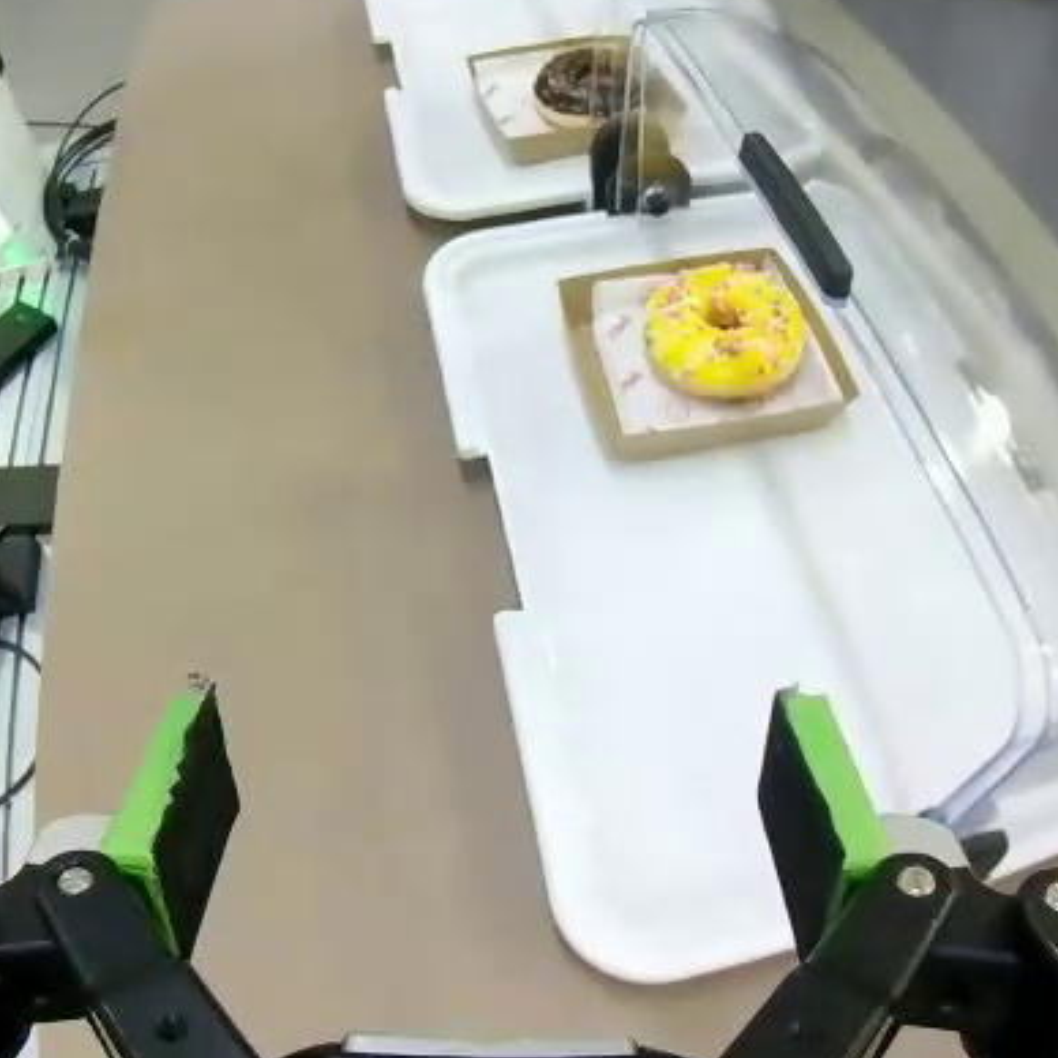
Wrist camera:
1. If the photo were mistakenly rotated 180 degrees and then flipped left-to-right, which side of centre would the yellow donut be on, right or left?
right
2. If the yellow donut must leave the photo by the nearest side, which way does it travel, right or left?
right
